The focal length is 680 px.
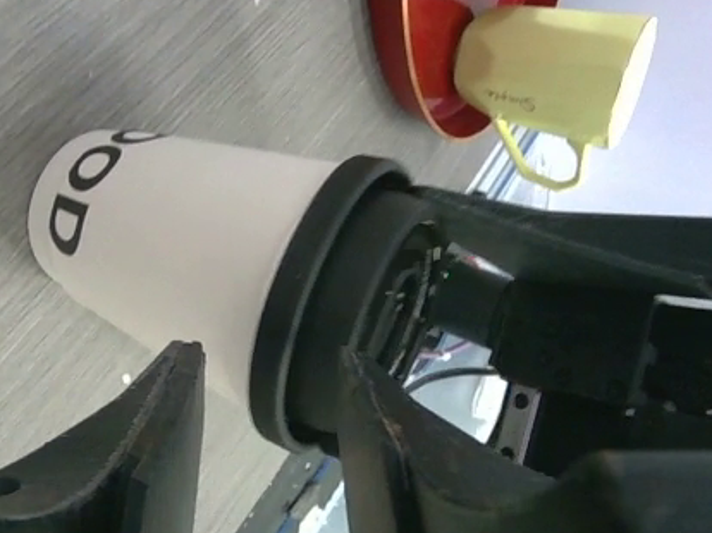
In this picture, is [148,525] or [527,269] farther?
[527,269]

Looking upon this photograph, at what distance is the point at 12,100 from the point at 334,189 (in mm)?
110

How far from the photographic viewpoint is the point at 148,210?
0.613ft

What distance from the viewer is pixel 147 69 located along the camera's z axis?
244 mm

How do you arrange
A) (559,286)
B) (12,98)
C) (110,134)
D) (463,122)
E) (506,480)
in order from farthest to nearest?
(463,122) > (559,286) > (110,134) > (12,98) > (506,480)

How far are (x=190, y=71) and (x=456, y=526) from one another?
0.797ft

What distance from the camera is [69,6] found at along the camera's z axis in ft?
0.678

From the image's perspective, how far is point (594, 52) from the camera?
0.420 meters

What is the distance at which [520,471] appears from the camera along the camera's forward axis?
0.080 m

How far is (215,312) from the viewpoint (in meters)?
0.171

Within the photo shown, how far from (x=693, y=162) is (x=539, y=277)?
56.9 cm

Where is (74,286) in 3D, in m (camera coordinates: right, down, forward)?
(-0.091, 0.006, 0.210)

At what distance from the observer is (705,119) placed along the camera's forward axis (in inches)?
27.21

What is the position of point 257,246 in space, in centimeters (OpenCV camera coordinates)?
(-2.5, -0.5, 16.7)

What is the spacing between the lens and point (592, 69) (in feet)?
1.381

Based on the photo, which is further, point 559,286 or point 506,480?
point 559,286

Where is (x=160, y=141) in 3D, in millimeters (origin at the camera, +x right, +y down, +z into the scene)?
(-63, -40, 214)

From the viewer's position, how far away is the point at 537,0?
0.539 m

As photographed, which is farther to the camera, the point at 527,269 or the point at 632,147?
the point at 632,147

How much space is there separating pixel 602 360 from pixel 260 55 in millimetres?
188

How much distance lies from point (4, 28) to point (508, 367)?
201mm

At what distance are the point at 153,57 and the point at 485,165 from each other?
0.426 meters

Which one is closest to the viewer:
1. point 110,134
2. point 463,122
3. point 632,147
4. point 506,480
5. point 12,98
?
point 506,480
